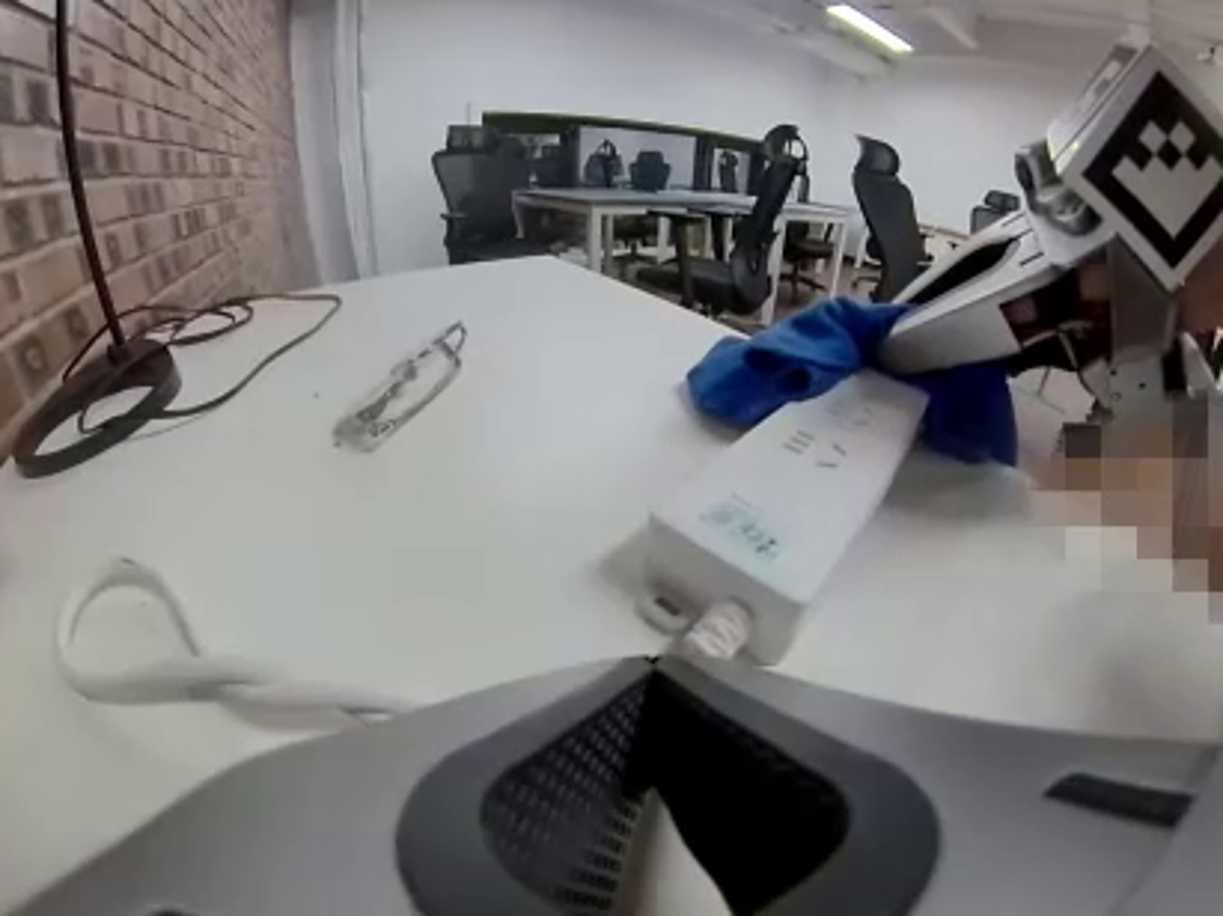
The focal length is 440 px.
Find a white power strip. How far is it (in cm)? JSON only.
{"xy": [766, 524], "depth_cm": 12.8}
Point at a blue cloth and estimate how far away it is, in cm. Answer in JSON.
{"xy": [798, 358], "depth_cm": 20.6}
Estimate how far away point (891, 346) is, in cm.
21.4
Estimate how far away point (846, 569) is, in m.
0.156
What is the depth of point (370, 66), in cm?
232.0
